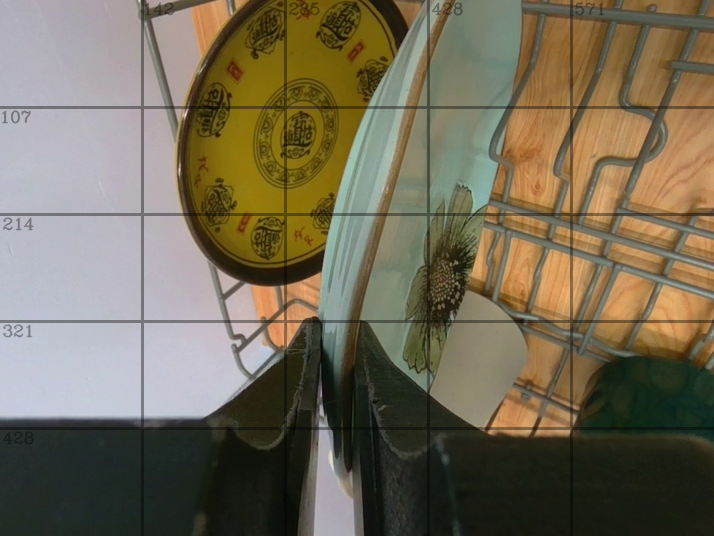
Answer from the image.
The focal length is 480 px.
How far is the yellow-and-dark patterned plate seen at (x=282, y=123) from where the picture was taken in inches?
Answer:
9.1 inches
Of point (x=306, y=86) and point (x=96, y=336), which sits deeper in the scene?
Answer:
point (x=96, y=336)
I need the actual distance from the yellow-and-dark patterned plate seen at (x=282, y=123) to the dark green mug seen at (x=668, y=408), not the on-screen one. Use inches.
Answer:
9.5 inches
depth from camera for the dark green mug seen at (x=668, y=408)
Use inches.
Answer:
9.8 inches
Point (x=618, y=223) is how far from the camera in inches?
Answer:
9.8 inches
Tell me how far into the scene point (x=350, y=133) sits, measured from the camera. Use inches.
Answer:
10.4 inches
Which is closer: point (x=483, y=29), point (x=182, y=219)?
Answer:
point (x=483, y=29)
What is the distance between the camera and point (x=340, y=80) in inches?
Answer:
9.5 inches
